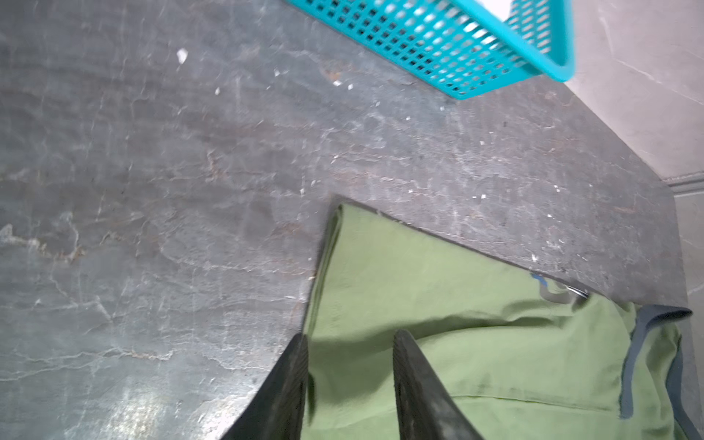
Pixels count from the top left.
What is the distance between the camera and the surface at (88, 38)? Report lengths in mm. About 174 mm.
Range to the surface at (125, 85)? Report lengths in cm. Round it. About 18 cm.
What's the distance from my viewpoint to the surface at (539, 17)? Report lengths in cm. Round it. About 28 cm.
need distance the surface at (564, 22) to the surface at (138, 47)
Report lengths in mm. About 394 mm.
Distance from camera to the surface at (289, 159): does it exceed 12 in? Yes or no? No.
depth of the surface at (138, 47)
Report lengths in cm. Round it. About 19 cm.
